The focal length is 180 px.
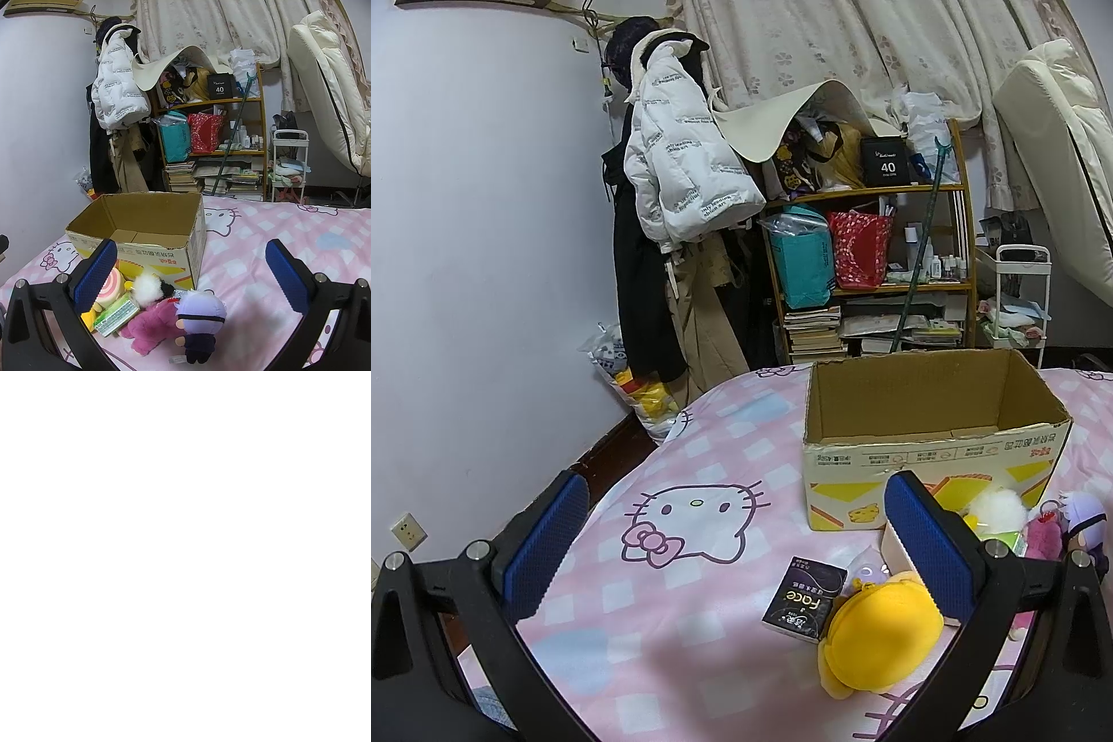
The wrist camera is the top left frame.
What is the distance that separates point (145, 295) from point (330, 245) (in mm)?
376

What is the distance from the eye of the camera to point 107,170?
1.115 m

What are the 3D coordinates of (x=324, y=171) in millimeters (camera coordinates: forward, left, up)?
(1054, -1089, 116)

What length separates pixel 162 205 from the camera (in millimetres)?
363

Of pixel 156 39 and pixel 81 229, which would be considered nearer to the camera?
pixel 81 229

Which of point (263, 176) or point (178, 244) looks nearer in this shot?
point (178, 244)

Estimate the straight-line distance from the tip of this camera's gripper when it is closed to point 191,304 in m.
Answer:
0.126

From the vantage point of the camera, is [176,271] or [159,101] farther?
[159,101]

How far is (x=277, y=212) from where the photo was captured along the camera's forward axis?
0.425m

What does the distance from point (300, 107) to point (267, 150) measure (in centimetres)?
39.3

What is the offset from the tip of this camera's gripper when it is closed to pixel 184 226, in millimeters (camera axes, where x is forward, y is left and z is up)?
(246, 8, -50)

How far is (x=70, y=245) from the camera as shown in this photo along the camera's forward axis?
419mm

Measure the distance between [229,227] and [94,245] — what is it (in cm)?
29.4

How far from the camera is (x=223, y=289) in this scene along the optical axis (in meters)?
0.252

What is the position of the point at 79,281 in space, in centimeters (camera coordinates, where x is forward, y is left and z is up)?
(6.1, 4.9, -4.4)

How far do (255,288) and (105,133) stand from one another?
45.48 inches

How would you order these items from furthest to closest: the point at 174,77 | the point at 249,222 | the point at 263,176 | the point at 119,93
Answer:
the point at 263,176, the point at 174,77, the point at 119,93, the point at 249,222

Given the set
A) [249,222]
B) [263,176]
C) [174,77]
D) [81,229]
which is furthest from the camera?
[263,176]

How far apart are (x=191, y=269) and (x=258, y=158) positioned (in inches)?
39.13

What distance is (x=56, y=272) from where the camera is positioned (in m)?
0.302

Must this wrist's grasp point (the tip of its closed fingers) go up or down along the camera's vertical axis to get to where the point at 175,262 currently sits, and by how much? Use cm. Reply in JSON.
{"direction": "down", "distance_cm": 6.6}

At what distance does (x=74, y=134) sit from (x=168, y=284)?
129.9 cm

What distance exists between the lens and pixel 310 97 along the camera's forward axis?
730mm

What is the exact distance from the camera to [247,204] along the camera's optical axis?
0.479m

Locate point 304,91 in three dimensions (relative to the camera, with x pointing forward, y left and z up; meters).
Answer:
(0.819, -0.757, 0.613)

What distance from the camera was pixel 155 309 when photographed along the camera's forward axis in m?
0.206

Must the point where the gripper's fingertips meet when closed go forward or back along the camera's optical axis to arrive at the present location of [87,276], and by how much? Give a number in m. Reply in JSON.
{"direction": "back", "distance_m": 0.061}
